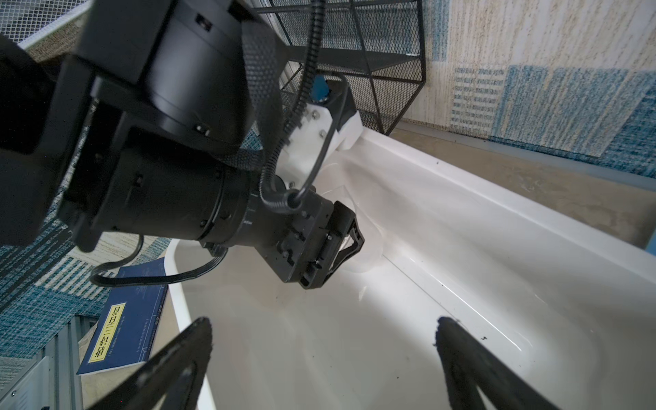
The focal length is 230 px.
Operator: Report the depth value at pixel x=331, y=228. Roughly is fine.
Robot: It's 18 centimeters away.
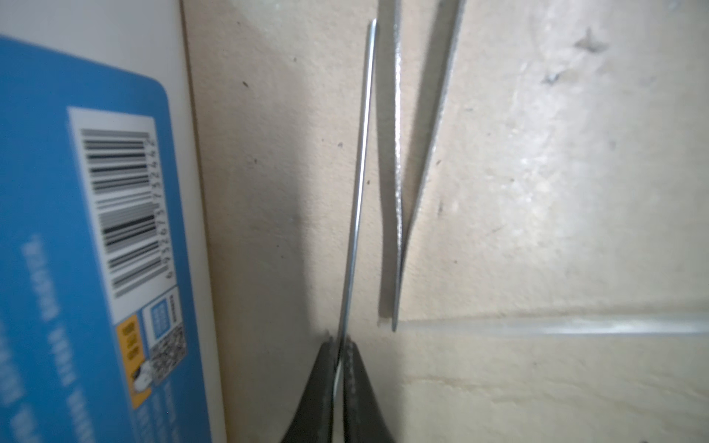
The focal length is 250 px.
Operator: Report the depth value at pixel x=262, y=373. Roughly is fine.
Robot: It's 11 centimeters away.
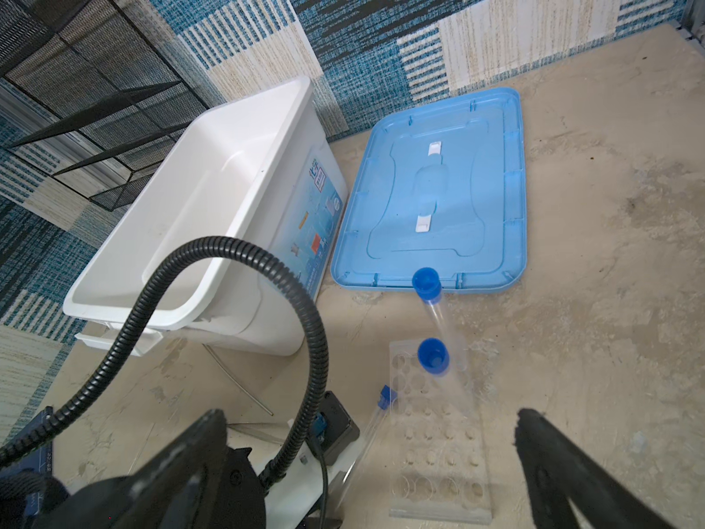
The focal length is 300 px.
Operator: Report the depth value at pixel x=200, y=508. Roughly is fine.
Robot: It's 9 centimeters away.
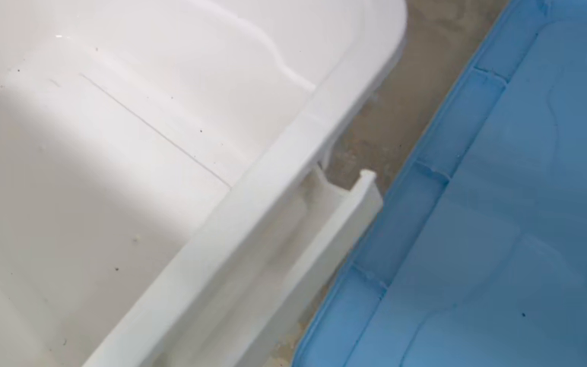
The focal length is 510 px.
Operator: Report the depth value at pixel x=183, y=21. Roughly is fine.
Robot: It's 30 centimeters away.
